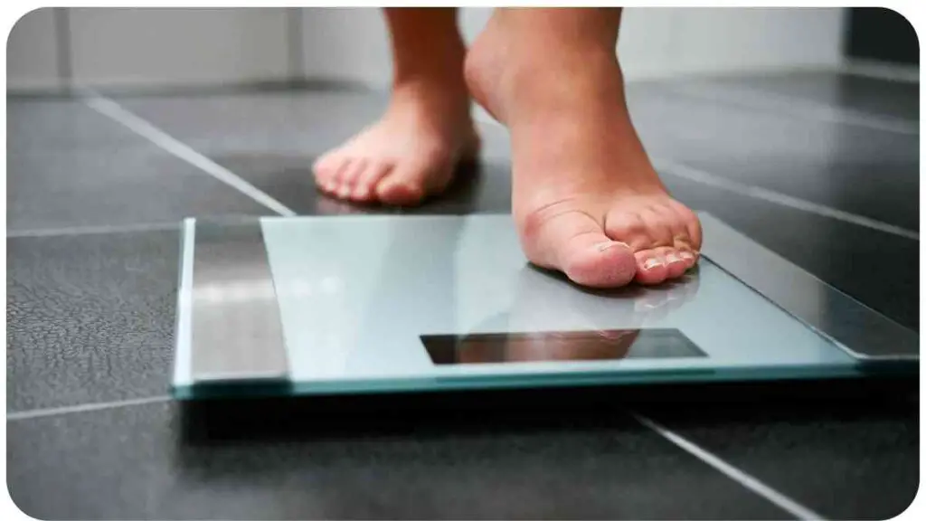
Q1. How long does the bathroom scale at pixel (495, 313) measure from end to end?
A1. approx. 31.0 cm

